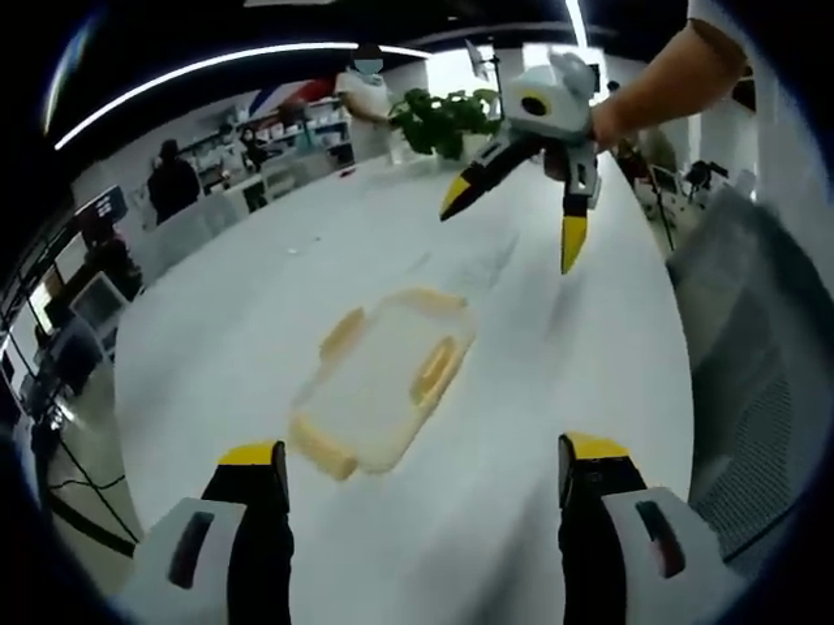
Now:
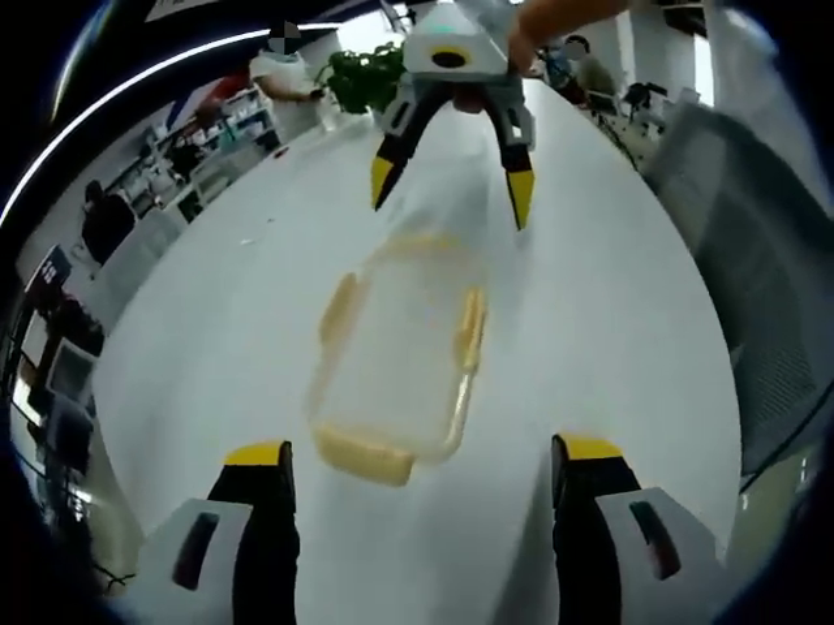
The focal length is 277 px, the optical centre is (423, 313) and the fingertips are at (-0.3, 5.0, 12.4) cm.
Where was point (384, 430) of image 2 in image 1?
[343, 435]
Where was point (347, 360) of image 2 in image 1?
[336, 375]
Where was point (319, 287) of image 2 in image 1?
[336, 311]
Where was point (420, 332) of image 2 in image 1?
[398, 370]
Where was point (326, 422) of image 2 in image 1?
[304, 416]
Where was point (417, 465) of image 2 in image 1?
[359, 469]
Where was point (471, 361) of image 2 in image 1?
[426, 403]
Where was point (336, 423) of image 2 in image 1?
[311, 420]
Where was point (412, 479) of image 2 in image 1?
[352, 479]
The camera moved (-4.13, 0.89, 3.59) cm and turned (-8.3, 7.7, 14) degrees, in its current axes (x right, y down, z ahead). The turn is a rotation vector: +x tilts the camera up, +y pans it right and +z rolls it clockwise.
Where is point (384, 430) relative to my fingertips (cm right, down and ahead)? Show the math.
In image 1: (343, 435)
Lens distortion: small
Corrected for the turn = (343, 435) rotated by (8.3, -7.7, -14) degrees = (334, 413)
Shift in x = 334 - 384 = -50 px
Pixels from centre = 334 - 423 = -89 px
Depth = (focal length * move right - pixels from centre * move ahead) / shift = (277 * (-4.13) - (-89) * 3.59) / (-50) = (-1144.01 - (-319.51)) / (-50) = -824.5 / (-50) = 16.5 cm
Right of the camera: about -2.5 cm
Down from the camera: about 7.4 cm
Offset = (right, down, depth) - fingertips = (-2.5, 7.4, 16.5) - (-0.3, 5.0, 12.4) = (-2.2, 2.4, 4.1) cm
Would closing now pinch that exact spot? no
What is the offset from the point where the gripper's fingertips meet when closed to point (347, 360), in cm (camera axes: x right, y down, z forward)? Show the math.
In image 1: (336, 375)
Lens distortion: small
Corrected for the turn = (336, 375) rotated by (8.3, -7.7, -14) degrees = (310, 360)
Shift in x = 310 - 347 = -37 px
Pixels from centre = 310 - 423 = -113 px
Depth = (focal length * move right - pixels from centre * move ahead) / shift = (277 * (-4.13) - (-113) * 3.59) / (-37) = (-1144.01 - (-405.67)) / (-37) = -738.34 / (-37) = 20.0 cm
Right of the camera: about -5.8 cm
Down from the camera: about 3.4 cm
Offset = (right, down, depth) - fingertips = (-5.8, 3.4, 20.0) - (-0.3, 5.0, 12.4) = (-5.5, -1.6, 7.6) cm
Would closing now pinch that exact spot? no
